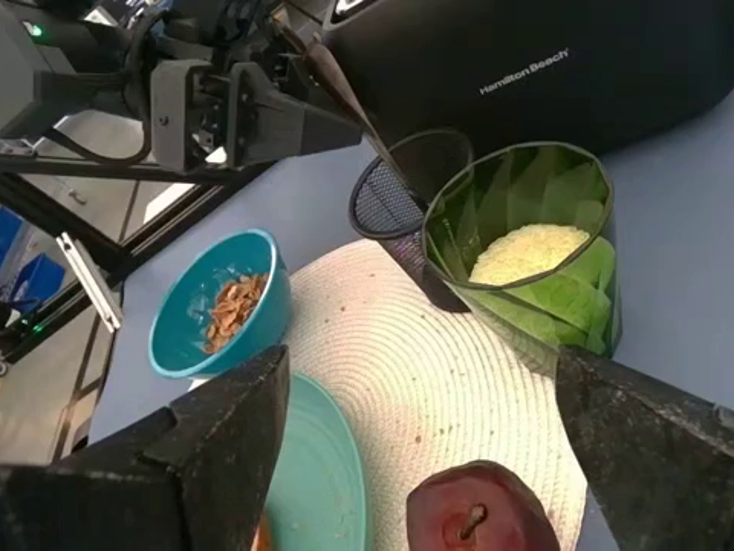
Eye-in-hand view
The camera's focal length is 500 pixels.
The distance from the camera to the toaster at (552, 69) is 303 mm.
The spot at (494, 424) has a depth from the camera of 292 mm.
The scene depth at the spot at (378, 311) is 402 mm.
Between the spot at (95, 328) and the spot at (464, 115), the one closer to the camera is the spot at (464, 115).
